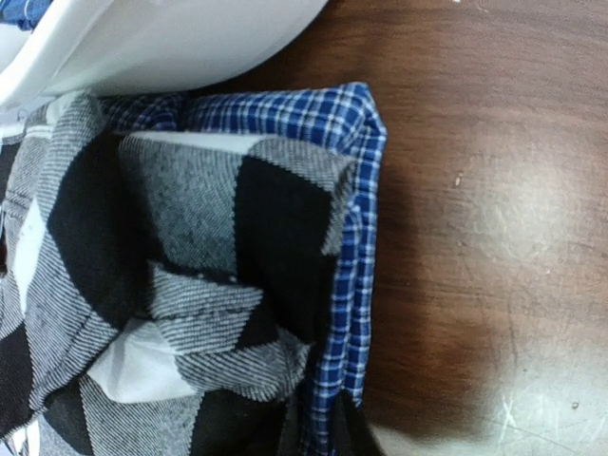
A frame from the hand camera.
distance from camera to pixel (557, 87)	6.9 centimetres
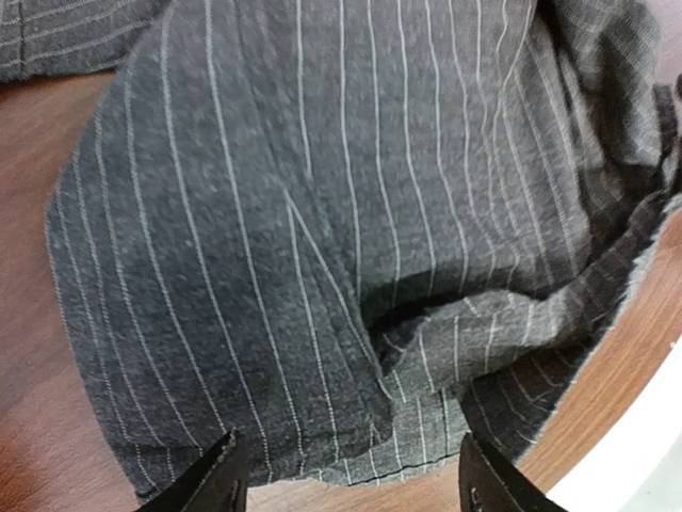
distance from camera to pixel (529, 259)	13.4 centimetres
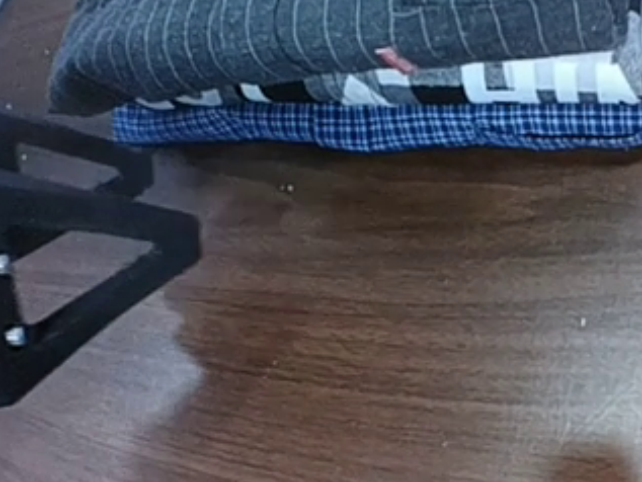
distance from camera to pixel (126, 306)	20.3 centimetres
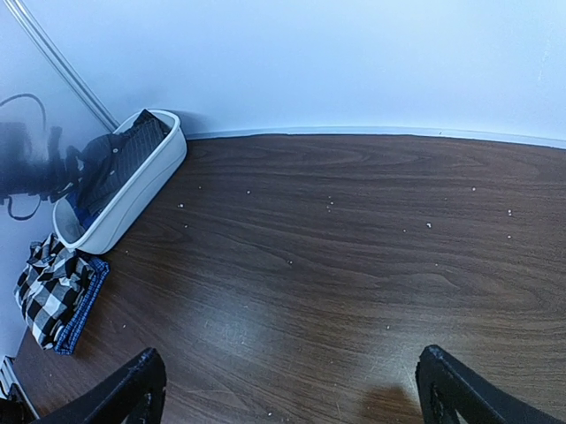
distance from camera to pixel (144, 276)	45.9 centimetres
